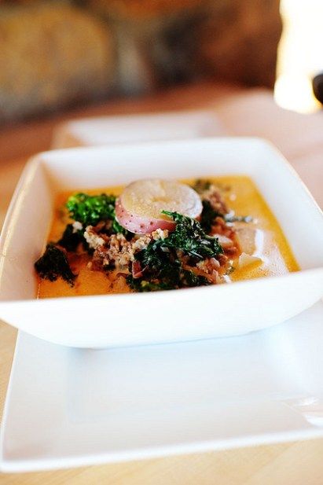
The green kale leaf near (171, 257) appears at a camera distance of 13.5 inches.
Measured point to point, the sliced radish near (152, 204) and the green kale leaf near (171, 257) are 1.4 inches apart.
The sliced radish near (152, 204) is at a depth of 14.4 inches.
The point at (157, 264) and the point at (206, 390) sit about 2.5 inches from each other.
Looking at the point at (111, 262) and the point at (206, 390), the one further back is the point at (111, 262).
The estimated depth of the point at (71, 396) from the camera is 11.9 inches.
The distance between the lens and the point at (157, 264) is 13.3 inches.
